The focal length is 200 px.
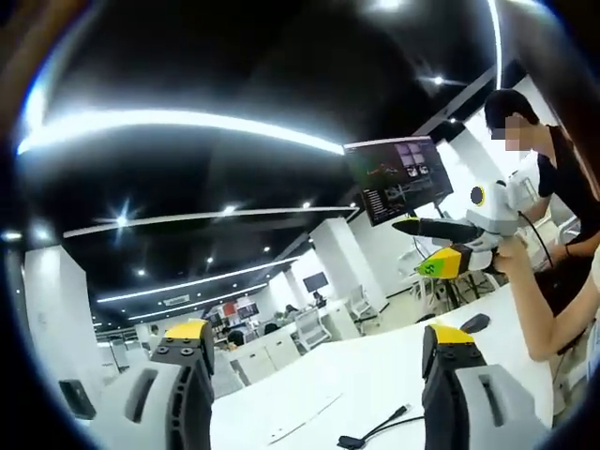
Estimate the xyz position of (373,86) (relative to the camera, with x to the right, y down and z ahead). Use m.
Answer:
(0.784, -1.940, 2.044)

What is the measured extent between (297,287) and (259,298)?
1.184 metres

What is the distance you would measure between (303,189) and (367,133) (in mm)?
1509

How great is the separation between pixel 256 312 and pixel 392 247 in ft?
12.933

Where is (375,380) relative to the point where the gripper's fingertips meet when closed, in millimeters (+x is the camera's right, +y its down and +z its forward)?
(186, 399, 332)

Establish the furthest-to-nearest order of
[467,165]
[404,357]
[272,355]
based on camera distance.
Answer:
1. [467,165]
2. [272,355]
3. [404,357]

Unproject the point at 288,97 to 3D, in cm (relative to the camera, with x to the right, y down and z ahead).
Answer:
(-29.1, -145.5, 178.7)

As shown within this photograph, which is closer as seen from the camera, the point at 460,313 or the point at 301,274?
the point at 460,313

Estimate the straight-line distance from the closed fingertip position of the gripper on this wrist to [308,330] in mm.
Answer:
2759

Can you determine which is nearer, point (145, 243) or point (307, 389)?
point (307, 389)

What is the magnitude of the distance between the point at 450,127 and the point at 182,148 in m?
5.158

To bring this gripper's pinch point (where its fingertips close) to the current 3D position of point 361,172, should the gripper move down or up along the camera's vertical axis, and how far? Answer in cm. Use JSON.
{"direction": "up", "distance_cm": 28.6}

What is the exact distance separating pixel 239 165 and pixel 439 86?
11.885 feet

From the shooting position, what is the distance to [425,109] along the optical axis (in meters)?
2.758

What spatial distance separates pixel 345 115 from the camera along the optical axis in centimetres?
237.8

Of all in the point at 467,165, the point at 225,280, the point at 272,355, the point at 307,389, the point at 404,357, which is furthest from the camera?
the point at 225,280

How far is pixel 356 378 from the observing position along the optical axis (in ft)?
1.709

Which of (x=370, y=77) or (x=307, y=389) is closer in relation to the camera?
(x=307, y=389)

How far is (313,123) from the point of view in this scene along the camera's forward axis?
2.299 metres

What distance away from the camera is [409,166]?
810 mm

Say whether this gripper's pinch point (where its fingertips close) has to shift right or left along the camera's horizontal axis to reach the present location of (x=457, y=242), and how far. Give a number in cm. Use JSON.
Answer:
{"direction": "right", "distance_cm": 20.2}

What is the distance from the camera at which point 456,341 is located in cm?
6.8

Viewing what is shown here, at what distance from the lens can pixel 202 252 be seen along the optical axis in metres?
3.754

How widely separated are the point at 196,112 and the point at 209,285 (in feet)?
16.322

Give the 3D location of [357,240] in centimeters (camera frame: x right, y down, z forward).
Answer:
(115.3, 23.5, 527.2)

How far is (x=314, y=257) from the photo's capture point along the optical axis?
17.909ft

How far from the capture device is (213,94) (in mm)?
1323
